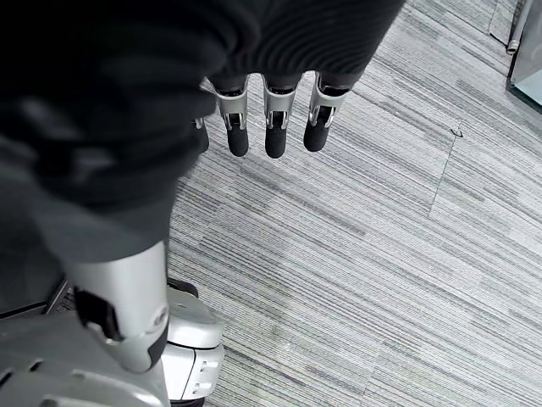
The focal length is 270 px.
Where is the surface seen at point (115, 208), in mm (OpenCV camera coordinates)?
(-32, -2, 59)

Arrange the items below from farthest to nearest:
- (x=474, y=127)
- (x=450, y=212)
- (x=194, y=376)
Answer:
1. (x=474, y=127)
2. (x=450, y=212)
3. (x=194, y=376)

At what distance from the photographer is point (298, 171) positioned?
62.0 centimetres

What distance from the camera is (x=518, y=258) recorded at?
667mm

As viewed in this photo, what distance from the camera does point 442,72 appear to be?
0.720 meters

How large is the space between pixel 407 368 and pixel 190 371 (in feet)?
1.846

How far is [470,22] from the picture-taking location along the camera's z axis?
76.3cm

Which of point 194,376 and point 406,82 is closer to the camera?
point 194,376

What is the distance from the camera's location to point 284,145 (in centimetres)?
20.3

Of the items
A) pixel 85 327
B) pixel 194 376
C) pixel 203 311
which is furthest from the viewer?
pixel 203 311

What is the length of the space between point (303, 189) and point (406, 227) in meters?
0.262

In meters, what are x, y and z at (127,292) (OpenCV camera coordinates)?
(-0.036, 0.021, 0.073)

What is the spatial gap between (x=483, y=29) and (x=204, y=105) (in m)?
1.100

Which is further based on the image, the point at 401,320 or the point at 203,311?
the point at 401,320

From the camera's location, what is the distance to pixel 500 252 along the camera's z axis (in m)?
0.661

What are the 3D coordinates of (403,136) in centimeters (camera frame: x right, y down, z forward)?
(36.6, -20.2, 67.3)

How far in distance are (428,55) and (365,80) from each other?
21.3 centimetres

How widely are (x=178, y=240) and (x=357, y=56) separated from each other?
52.8cm

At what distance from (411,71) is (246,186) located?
0.545m

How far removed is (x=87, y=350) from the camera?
0.471 feet

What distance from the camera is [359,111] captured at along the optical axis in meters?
0.668

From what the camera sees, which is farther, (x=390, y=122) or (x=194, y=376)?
(x=390, y=122)

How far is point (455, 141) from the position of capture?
0.692 m
